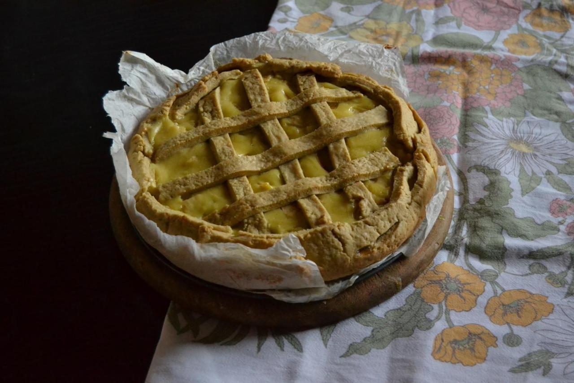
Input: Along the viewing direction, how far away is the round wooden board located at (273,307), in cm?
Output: Approx. 65.5 cm.
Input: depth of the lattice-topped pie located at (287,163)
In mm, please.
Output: Approx. 705 mm.
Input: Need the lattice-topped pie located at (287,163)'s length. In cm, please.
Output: Approx. 26.8 cm.
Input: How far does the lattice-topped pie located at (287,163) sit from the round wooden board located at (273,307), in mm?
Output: Approx. 130 mm.
